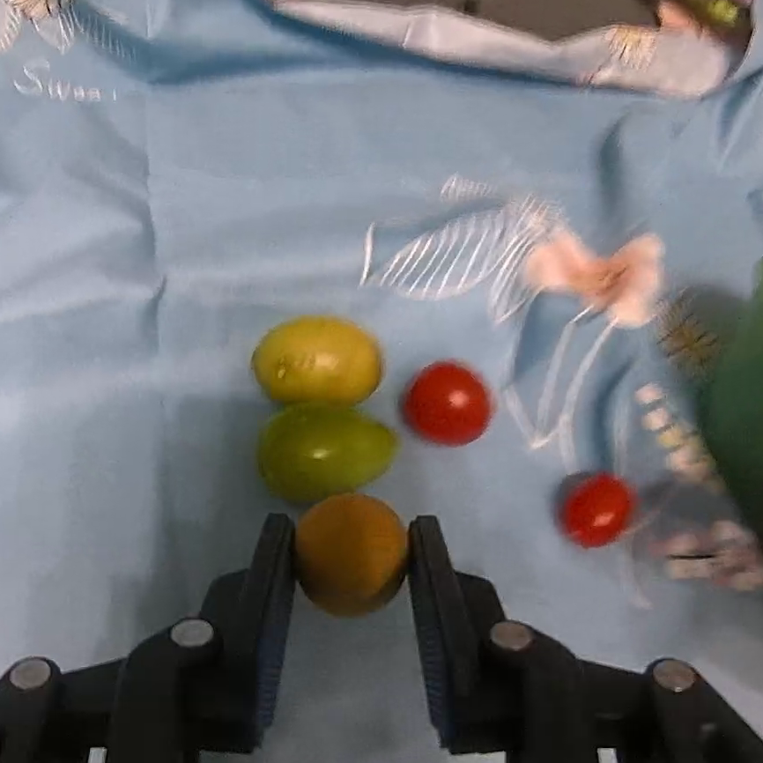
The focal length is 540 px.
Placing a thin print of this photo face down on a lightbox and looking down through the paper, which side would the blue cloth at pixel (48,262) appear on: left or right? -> right
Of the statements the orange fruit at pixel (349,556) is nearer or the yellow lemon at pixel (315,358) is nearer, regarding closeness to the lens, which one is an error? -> the yellow lemon is nearer
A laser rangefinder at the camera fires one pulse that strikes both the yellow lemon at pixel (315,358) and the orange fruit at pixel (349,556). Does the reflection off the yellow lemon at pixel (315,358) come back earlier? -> no
